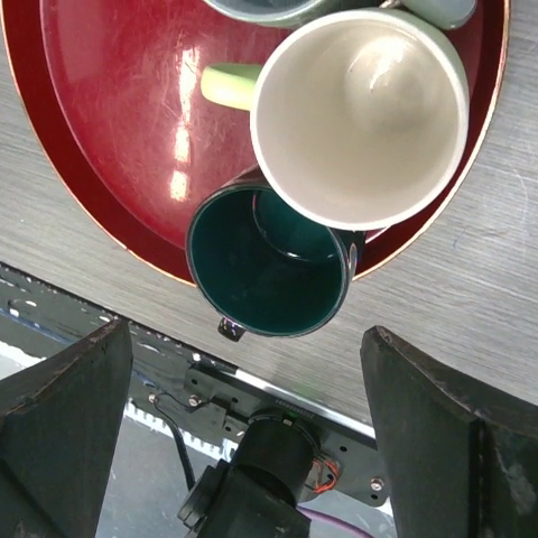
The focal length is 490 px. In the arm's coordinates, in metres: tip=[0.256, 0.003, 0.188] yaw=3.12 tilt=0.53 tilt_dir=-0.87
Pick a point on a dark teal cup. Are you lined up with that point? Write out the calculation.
Dark teal cup: pixel (272, 262)
Where the gripper would land: (355, 176)
Error right in the picture: about -0.045 m
Error up in the picture: about -0.058 m
Picture right, in the arm's axes = (cos(yaw), sin(yaw)) = (cos(3.12), sin(3.12)) = (-1.000, 0.022)
Picture up, in the arm's axes = (-sin(yaw), cos(yaw)) = (-0.022, -1.000)
Move = error right * picture right + error up * picture up = -0.045 * (-1.000, 0.022) + (-0.058) * (-0.022, -1.000) = (0.046, 0.057) m
Goal = tip + move = (0.256, 0.003) + (0.046, 0.057) = (0.302, 0.060) m
Distance to move = sqrt(0.046^2 + 0.057^2) = 0.073 m
Lined up (within 0.02 m)? 0.073 >= 0.02, so no
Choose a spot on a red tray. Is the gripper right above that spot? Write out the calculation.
Red tray: pixel (147, 146)
Where the gripper would land: (355, 176)
Error right in the picture: about -0.147 m
Error up in the picture: about 0.006 m
Picture right, in the arm's axes = (cos(yaw), sin(yaw)) = (cos(3.12), sin(3.12)) = (-1.000, 0.022)
Picture up, in the arm's axes = (-sin(yaw), cos(yaw)) = (-0.022, -1.000)
Move = error right * picture right + error up * picture up = -0.147 * (-1.000, 0.022) + 0.006 * (-0.022, -1.000) = (0.147, -0.009) m
Goal = tip + move = (0.256, 0.003) + (0.147, -0.009) = (0.403, -0.006) m
Distance to move = sqrt(0.147^2 + (-0.009)^2) = 0.147 m
Lined up (within 0.02 m)? 0.147 >= 0.02, so no
